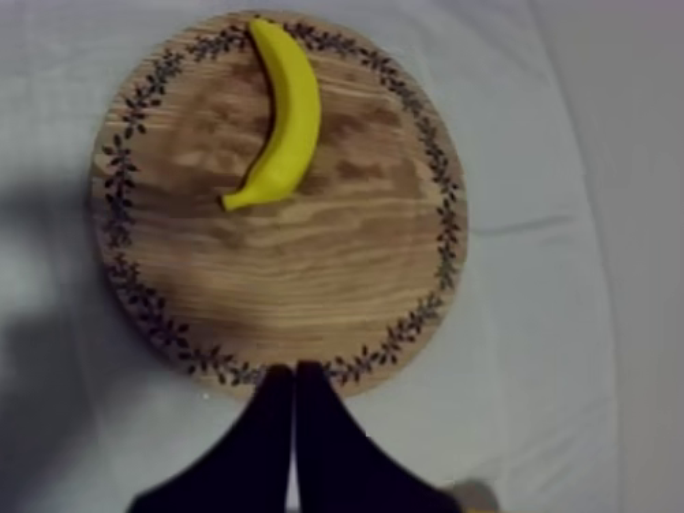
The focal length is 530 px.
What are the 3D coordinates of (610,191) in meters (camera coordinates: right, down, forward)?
(0.309, -0.074, 0.550)

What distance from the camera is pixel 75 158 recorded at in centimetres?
32.2

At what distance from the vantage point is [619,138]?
1.741 ft

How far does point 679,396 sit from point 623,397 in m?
0.076

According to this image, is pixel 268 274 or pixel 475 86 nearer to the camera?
pixel 268 274

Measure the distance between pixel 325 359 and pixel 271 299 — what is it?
0.195 feet

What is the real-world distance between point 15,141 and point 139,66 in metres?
0.103

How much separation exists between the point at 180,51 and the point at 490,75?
0.314 m

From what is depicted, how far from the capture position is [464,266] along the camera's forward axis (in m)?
0.449

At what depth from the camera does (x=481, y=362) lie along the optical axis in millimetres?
466

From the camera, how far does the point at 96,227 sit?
12.56 inches

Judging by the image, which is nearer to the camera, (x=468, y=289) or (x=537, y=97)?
(x=468, y=289)

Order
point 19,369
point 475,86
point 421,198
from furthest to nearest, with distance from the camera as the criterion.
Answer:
point 475,86
point 421,198
point 19,369

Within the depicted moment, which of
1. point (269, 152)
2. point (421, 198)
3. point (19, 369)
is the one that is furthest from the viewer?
point (421, 198)

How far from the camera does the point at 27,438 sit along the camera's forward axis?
0.947ft

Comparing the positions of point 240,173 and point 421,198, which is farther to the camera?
point 421,198

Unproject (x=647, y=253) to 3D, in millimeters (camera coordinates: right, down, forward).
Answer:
(343, -4, 525)

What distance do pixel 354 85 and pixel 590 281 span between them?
34.2cm

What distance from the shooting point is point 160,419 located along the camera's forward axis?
1.092ft

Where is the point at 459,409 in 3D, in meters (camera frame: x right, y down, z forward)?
(0.105, 0.136, 0.450)

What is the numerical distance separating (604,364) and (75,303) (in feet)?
1.784

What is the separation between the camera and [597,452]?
0.542 metres

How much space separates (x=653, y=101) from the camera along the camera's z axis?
19.16 inches
